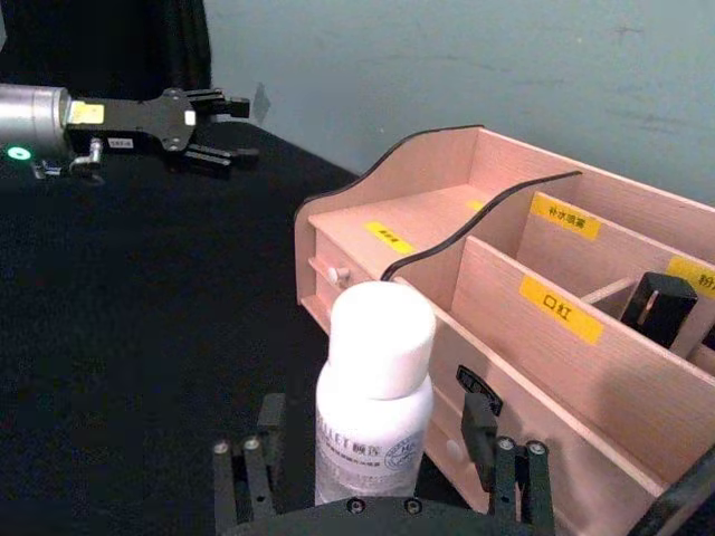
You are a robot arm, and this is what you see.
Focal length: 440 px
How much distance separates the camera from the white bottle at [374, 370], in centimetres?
13.9
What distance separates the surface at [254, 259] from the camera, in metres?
0.445
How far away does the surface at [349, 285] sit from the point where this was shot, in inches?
12.7
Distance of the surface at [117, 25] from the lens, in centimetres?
81.8
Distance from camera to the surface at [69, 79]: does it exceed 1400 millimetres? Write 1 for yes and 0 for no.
0
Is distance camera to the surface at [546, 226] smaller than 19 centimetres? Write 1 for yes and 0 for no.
0
